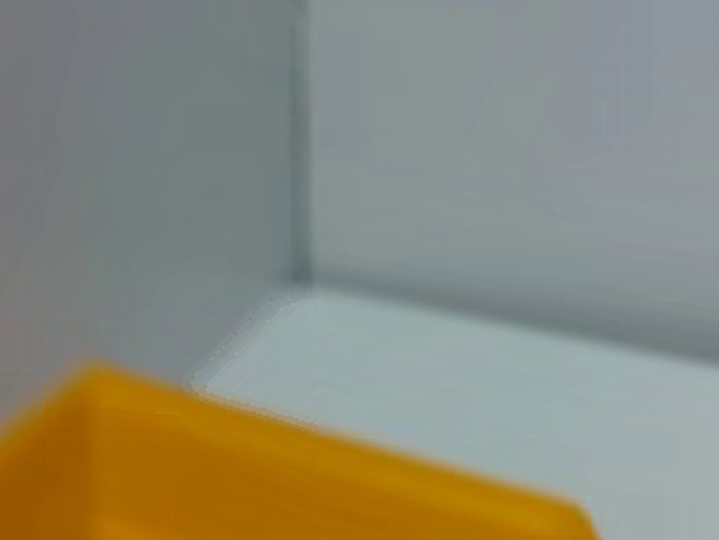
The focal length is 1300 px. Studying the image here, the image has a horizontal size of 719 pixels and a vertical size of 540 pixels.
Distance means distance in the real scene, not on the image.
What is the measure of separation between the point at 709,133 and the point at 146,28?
0.31 m

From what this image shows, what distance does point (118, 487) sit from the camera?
0.46 metres

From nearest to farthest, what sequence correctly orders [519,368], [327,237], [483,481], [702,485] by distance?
[483,481] → [702,485] → [519,368] → [327,237]

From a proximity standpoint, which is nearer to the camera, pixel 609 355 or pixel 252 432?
pixel 252 432

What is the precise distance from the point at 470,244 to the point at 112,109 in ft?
0.93

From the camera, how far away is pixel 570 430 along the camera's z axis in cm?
66.0

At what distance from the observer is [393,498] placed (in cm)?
41.5

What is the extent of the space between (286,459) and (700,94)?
1.232 feet

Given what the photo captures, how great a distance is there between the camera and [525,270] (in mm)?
773

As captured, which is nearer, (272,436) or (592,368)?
(272,436)

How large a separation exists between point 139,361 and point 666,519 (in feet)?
0.84

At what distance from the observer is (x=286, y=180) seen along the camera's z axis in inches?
29.87

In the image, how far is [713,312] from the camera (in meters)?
0.75

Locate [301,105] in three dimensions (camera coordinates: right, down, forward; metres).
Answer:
(-0.034, -0.097, 0.761)

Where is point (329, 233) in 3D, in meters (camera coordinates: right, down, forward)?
(-0.019, -0.023, 0.804)

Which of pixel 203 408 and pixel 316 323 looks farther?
pixel 316 323

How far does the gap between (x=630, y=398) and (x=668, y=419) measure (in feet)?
0.09

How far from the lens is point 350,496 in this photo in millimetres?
422

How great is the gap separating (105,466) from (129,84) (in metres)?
0.19

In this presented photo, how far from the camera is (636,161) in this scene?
0.73 meters

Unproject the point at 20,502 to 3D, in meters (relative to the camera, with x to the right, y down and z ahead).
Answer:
(-0.112, 0.077, 0.425)

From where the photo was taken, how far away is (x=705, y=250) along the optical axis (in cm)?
73.5

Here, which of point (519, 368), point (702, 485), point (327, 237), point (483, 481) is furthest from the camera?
point (327, 237)
